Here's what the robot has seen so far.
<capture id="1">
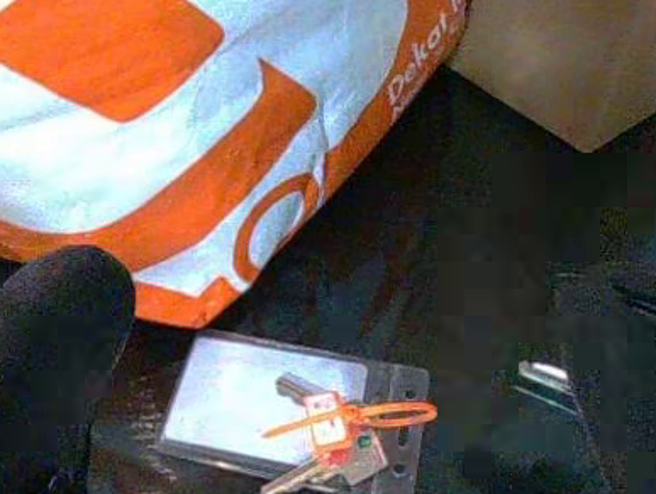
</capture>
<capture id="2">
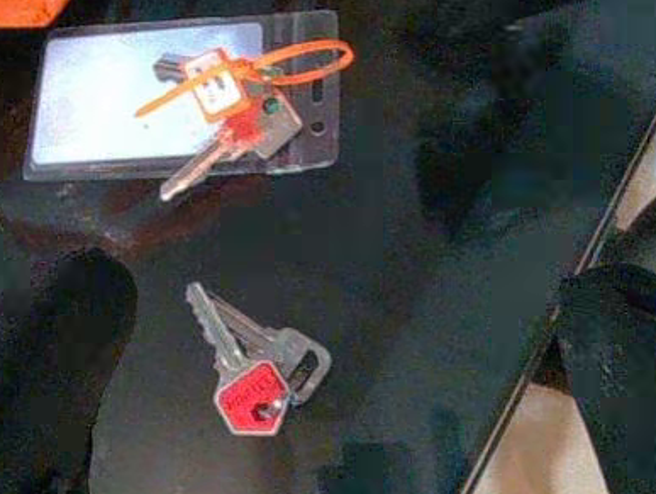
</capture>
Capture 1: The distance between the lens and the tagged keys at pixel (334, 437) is 28 centimetres.
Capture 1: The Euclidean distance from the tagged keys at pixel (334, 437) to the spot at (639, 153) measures 25 centimetres.
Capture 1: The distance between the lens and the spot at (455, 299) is 34 centimetres.
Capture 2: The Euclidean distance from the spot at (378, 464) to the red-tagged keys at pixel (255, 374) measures 5 centimetres.
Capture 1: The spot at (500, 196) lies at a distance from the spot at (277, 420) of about 18 centimetres.
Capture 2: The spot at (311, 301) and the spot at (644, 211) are 30 centimetres apart.
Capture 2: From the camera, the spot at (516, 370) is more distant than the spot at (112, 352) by 13 centimetres.
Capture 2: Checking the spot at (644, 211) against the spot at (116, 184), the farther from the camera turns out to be the spot at (644, 211).
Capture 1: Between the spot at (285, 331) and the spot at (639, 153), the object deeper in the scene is the spot at (639, 153).
